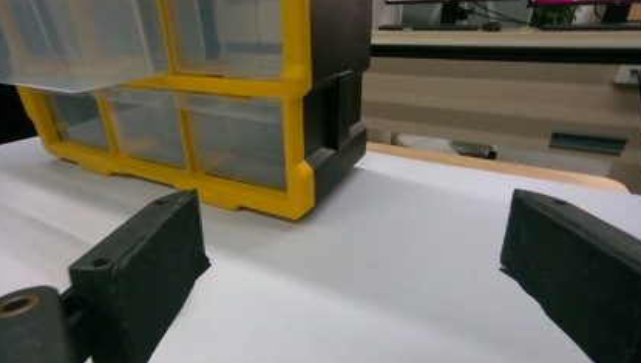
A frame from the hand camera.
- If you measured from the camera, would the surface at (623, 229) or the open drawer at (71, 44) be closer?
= open drawer at (71, 44)
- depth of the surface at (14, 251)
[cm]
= 26.8
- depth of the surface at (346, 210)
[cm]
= 30.8
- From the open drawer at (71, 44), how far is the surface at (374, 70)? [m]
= 1.325
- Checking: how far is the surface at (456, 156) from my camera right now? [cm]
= 48.8
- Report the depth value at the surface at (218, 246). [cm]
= 26.5
